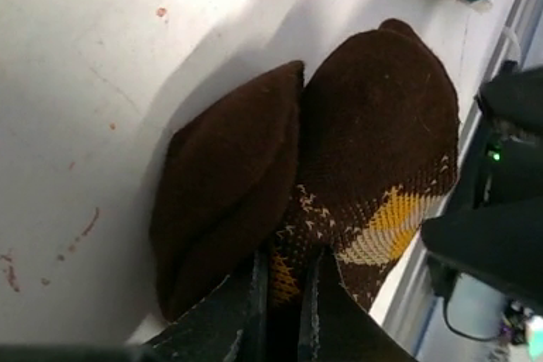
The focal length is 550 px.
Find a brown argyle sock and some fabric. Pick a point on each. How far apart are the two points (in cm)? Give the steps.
Brown argyle sock: pixel (378, 150), depth ≈ 13.7 cm
Fabric: pixel (227, 178), depth ≈ 12.3 cm
Gap in the image plane ≈ 3.6 cm
Depth gap = 13.7 - 12.3 = 1.4 cm
Distance = √(gap in the image plane² + depth gap²) = √(3.6² + 1.4²) = 3.9 cm
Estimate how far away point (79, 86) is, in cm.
10.8
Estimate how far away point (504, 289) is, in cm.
20.5
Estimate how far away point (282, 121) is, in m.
0.128
